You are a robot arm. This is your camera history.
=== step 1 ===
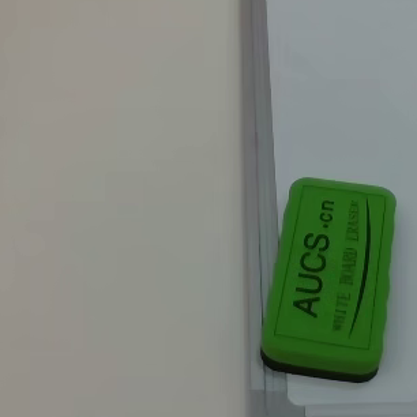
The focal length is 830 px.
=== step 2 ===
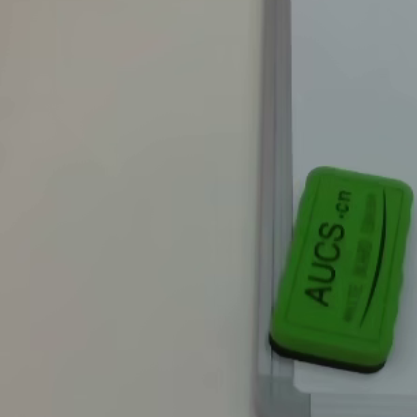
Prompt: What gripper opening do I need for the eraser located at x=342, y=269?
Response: Around 5.8 centimetres.

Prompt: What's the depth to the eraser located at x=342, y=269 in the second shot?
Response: Around 40.7 centimetres.

